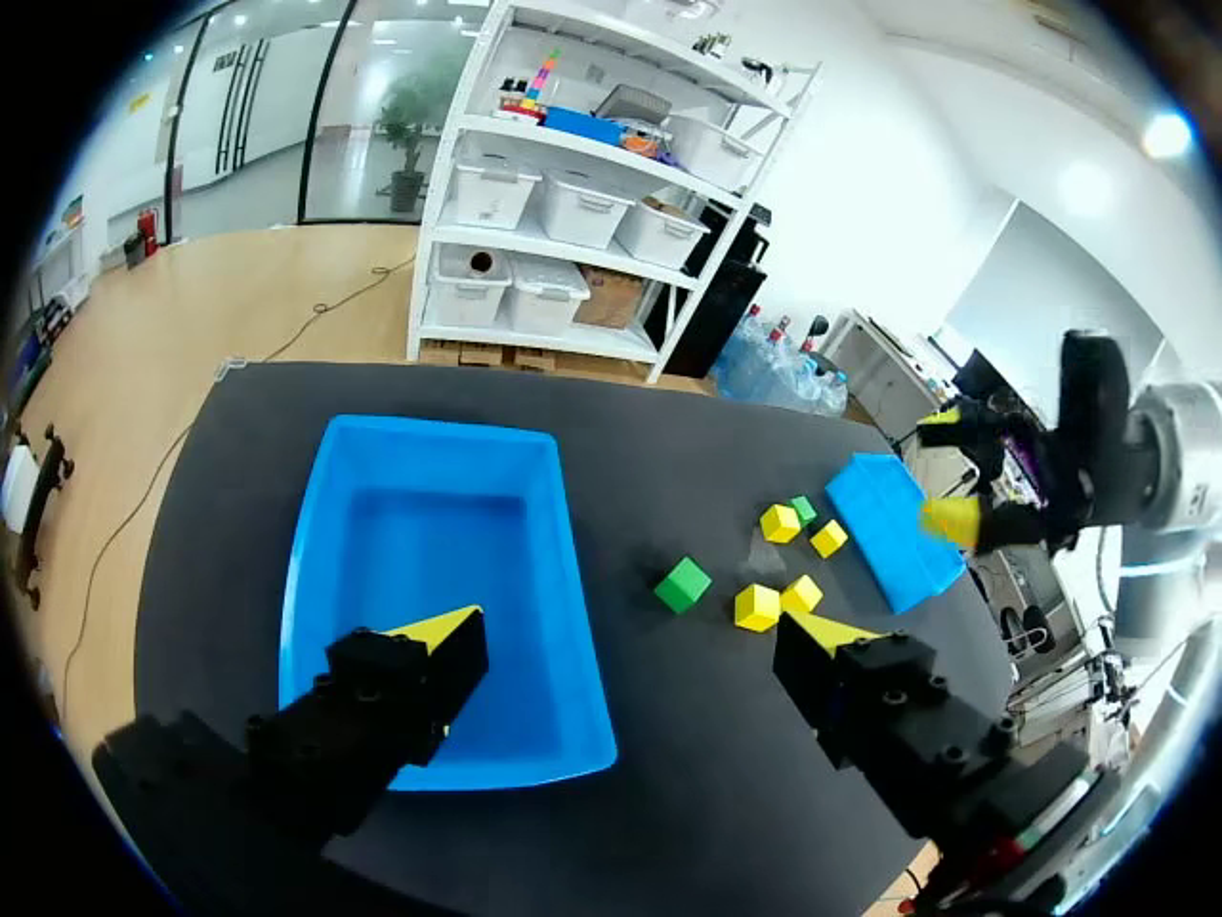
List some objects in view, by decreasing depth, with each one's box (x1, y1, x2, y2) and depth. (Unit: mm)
- white storage shelf: [420, 309, 657, 365], 1753 mm
- white plastic storage bin: [506, 254, 590, 336], 1379 mm
- white plastic storage bin: [617, 199, 710, 269], 1323 mm
- white plastic storage bin: [426, 245, 512, 327], 1261 mm
- white plastic storage bin: [542, 170, 634, 248], 1173 mm
- white storage shelf: [433, 210, 697, 290], 1172 mm
- white storage shelf: [458, 115, 741, 208], 1149 mm
- white plastic storage bin: [666, 115, 762, 191], 1071 mm
- white plastic storage bin: [449, 153, 542, 229], 1030 mm
- large blue plastic tray: [827, 453, 966, 613], 462 mm
- yellow cube: [810, 520, 848, 558], 427 mm
- yellow cube: [760, 504, 802, 544], 405 mm
- yellow cube: [779, 575, 823, 615], 343 mm
- yellow cube: [735, 585, 781, 632], 313 mm
- green cube: [655, 558, 712, 613], 305 mm
- large blue plastic tray: [279, 416, 617, 791], 269 mm

